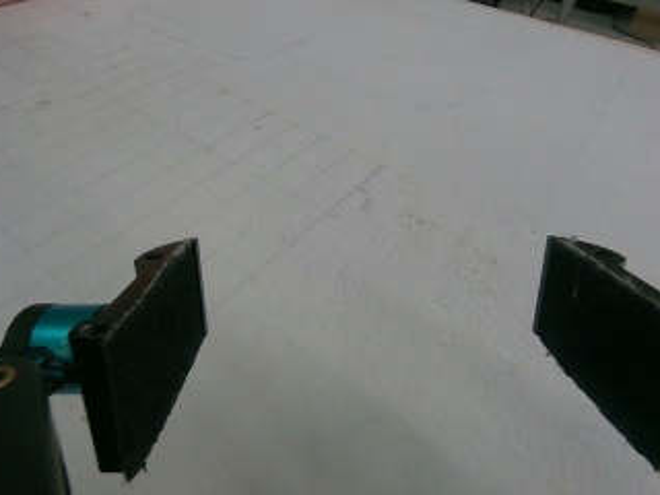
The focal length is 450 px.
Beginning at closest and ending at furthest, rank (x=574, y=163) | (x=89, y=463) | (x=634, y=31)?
(x=89, y=463)
(x=574, y=163)
(x=634, y=31)

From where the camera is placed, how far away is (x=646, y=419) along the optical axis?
6.8cm

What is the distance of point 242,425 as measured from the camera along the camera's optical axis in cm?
13.4

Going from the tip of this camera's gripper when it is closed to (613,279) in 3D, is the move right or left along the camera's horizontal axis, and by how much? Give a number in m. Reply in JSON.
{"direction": "right", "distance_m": 0.041}

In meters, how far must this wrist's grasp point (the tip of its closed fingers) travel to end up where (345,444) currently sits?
0.055

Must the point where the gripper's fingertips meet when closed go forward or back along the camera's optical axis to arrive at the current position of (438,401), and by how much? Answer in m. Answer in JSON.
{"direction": "forward", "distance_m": 0.030}

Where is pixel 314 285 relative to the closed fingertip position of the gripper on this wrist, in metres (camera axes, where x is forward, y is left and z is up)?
(0.060, 0.013, -0.008)

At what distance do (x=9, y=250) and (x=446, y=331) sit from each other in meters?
0.173

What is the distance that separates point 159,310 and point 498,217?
6.55 inches

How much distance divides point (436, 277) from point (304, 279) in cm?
5.2

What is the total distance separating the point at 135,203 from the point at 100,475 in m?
0.117

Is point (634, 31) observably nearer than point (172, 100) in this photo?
No

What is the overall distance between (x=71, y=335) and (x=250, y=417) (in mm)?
83

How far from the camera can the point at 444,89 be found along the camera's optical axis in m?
0.289

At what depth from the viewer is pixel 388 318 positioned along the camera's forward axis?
16.4cm

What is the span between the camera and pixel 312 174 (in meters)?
0.221

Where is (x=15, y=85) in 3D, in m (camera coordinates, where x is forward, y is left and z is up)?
(0.268, 0.191, 0.099)

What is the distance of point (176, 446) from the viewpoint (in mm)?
129

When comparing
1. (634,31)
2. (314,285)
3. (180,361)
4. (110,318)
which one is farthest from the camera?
(634,31)

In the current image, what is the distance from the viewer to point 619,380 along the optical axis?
0.073m

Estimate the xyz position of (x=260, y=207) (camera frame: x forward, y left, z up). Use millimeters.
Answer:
(202, 31, 18)

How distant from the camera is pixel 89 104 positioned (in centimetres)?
25.7

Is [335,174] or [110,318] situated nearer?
[110,318]

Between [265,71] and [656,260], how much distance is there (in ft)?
0.797

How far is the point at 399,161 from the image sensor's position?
231 millimetres

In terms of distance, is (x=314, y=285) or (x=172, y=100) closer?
(x=314, y=285)

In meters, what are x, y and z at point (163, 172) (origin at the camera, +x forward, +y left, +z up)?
(0.216, 0.080, 0.037)
